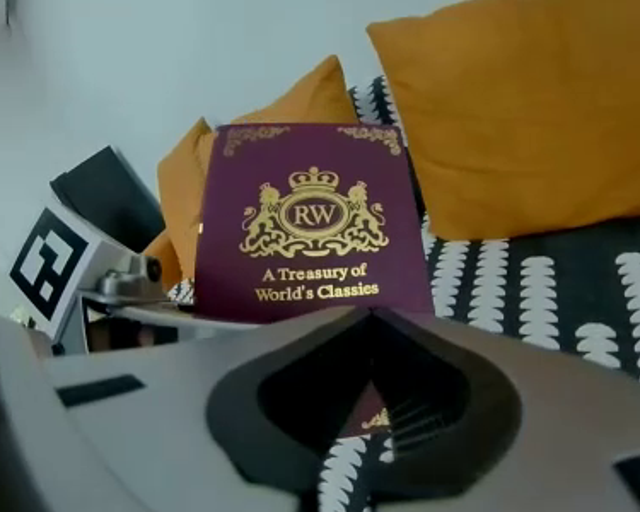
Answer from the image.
**Question:** From this vantage point, how far off is point x=195, y=202?
**Answer:** Close to 765 millimetres.

**Question:** With point x=459, y=149 as zero, what's the depth of point x=260, y=46?
**Answer:** 207 millimetres farther.

**Question:** I need to know: is point x=166, y=234 nearer the camera than point x=294, y=33 is? Answer yes or no.
**Answer:** No.

